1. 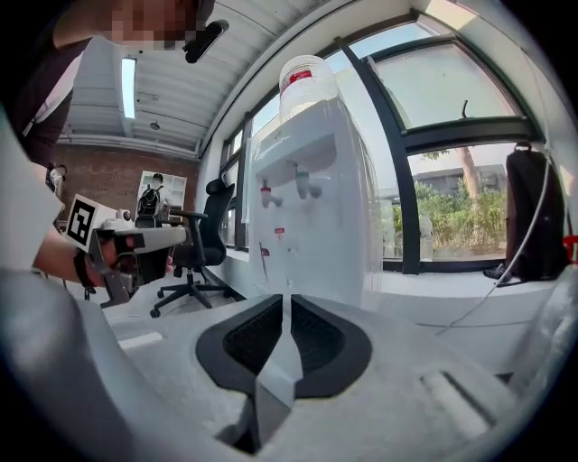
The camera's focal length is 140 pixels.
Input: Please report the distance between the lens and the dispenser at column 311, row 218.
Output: 26.0 centimetres.
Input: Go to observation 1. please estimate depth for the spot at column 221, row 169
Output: 241.7 centimetres.
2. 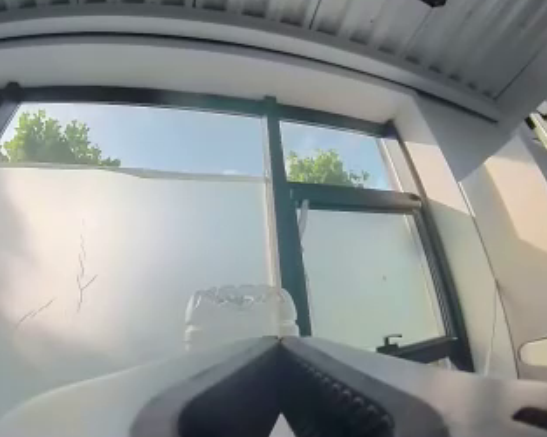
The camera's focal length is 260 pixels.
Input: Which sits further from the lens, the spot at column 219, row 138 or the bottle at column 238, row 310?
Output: The spot at column 219, row 138.
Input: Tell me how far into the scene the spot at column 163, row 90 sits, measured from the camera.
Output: 143.7 centimetres.
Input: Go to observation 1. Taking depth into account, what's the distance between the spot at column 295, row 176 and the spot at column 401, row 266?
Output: 64.7 centimetres.
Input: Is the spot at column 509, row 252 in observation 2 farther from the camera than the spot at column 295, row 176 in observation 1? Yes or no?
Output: Yes.
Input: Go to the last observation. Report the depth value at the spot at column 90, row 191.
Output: 110.1 centimetres.
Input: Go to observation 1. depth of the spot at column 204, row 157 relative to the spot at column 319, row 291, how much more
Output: 245.6 centimetres.
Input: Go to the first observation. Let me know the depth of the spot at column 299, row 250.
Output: 27.0 centimetres.
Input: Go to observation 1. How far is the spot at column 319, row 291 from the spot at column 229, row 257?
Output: 115.6 centimetres.
